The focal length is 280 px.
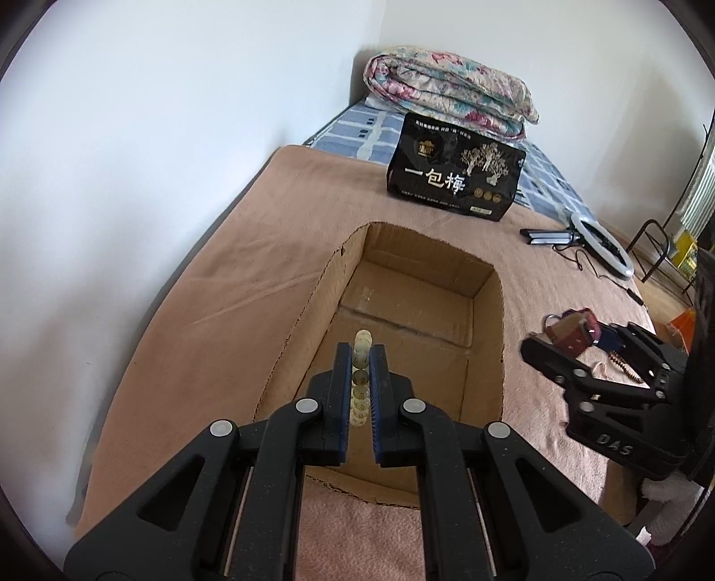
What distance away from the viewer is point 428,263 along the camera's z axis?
12.48 inches

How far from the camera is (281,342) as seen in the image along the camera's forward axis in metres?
0.255

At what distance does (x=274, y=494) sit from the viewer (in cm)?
4.2

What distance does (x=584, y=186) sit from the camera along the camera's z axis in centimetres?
130.5

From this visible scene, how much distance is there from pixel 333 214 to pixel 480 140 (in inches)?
10.81

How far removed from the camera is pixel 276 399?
0.181 meters

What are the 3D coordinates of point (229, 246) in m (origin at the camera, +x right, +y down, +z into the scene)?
(-0.167, -0.046, 0.328)

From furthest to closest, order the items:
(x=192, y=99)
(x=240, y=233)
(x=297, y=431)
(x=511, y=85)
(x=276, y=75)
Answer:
(x=511, y=85), (x=276, y=75), (x=240, y=233), (x=192, y=99), (x=297, y=431)

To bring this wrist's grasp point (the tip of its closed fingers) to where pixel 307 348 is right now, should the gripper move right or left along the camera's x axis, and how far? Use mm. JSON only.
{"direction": "left", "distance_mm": 44}

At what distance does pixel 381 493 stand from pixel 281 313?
19.7 centimetres

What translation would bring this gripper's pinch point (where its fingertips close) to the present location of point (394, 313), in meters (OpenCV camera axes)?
(0.039, -0.001, 0.164)

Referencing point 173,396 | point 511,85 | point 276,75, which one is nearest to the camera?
point 173,396

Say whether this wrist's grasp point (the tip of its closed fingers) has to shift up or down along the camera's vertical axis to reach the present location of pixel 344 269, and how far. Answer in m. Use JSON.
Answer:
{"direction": "up", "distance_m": 0.048}

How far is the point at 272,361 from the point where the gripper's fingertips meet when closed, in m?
0.142

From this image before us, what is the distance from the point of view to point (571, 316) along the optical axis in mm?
139

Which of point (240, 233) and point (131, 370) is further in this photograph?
point (240, 233)

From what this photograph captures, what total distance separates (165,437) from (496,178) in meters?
0.582

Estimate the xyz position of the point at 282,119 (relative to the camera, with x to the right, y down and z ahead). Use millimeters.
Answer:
(-153, -328, 471)

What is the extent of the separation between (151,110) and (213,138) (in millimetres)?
125

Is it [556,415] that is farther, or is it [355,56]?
[355,56]

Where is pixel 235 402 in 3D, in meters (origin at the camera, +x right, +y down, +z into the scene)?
(-0.108, 0.107, 0.209)

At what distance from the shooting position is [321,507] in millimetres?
165

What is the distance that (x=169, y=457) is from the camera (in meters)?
0.161

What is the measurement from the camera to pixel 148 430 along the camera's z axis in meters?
0.170

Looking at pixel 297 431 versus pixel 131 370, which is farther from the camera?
pixel 131 370

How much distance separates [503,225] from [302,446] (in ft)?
1.736

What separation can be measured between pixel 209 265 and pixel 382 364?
0.280 meters
